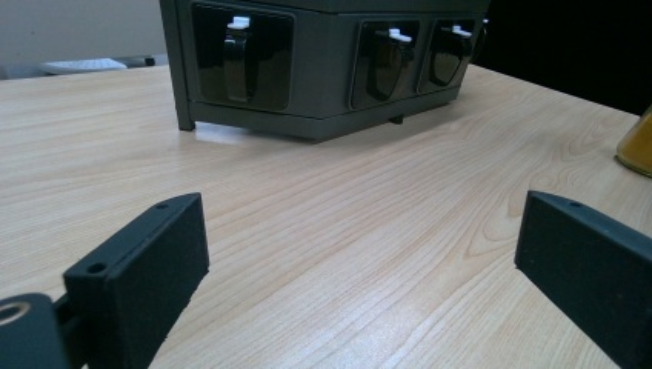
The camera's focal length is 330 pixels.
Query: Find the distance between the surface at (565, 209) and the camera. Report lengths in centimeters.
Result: 8.3 centimeters
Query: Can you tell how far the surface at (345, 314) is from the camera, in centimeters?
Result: 16.6 centimeters
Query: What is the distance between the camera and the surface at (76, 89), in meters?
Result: 0.366 meters
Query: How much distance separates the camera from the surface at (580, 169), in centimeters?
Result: 34.0 centimeters
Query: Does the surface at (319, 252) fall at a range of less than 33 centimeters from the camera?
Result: yes
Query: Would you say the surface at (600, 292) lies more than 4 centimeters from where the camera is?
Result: yes
